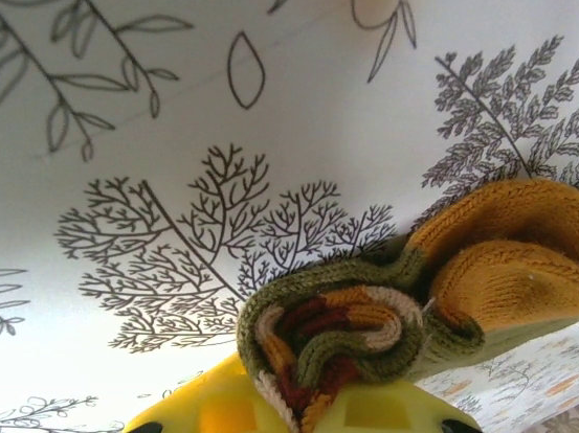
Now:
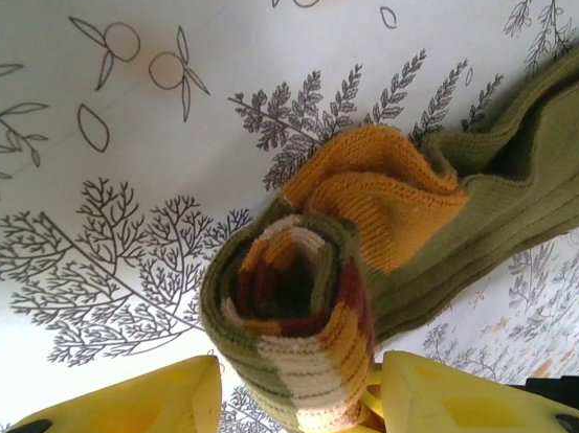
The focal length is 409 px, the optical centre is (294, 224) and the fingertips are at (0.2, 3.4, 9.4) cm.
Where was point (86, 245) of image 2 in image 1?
[188, 227]
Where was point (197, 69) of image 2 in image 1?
[416, 5]
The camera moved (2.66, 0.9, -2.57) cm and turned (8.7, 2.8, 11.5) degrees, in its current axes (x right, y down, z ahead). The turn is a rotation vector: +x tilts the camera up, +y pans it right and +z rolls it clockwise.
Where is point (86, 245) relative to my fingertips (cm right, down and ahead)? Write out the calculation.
In image 1: (188, 227)
Lens distortion: small
Without the rotation = (188, 227) rotated by (-8.7, -2.8, -11.5) degrees = (174, 314)
Shift in x = 174 − 86 = 88 px
Pixels from centre = 174 − 294 = -120 px
Depth = (focal length × move right − pixels from centre × move ahead) / shift = (409 × 2.66 − (-120) × (-2.57)) / 88 = (1087.94 − 308.4) / 88 = 779.54 / 88 = 8.9 cm
Right of the camera = (x − centre x) × depth / focal length = (86 − 294) × 8.9 / 409 = -4.5 cm
Down from the camera = (y − centre y) × depth / focal length = (245 − 224) × 8.9 / 409 = 0.5 cm
Offset = (right, down, depth) − fingertips = (-4.5, 0.5, 8.9) − (0.2, 3.4, 9.4) = (-4.7, -2.9, -0.5) cm
Would closing now pinch that exact spot? no
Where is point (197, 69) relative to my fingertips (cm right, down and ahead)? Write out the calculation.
In image 1: (416, 5)
Lens distortion: small
Without the rotation = (416, 5) rotated by (-8.7, -2.8, -11.5) degrees = (351, 65)
Shift in x = 351 − 197 = 154 px
Pixels from centre = 351 − 294 = 57 px
Depth = (focal length × move right − pixels from centre × move ahead) / shift = (409 × 2.66 − 57 × (-2.57)) / 154 = (1087.94 − (-146.49)) / 154 = 1234.43 / 154 = 8.0 cm
Right of the camera = (x − centre x) × depth / focal length = (197 − 294) × 8.0 / 409 = -1.9 cm
Down from the camera = (y − centre y) × depth / focal length = (69 − 224) × 8.0 / 409 = -3.0 cm
Offset = (right, down, depth) − fingertips = (-1.9, -3.0, 8.0) − (0.2, 3.4, 9.4) = (-2.1, -6.4, -1.4) cm
Would closing now pinch that exact spot? no
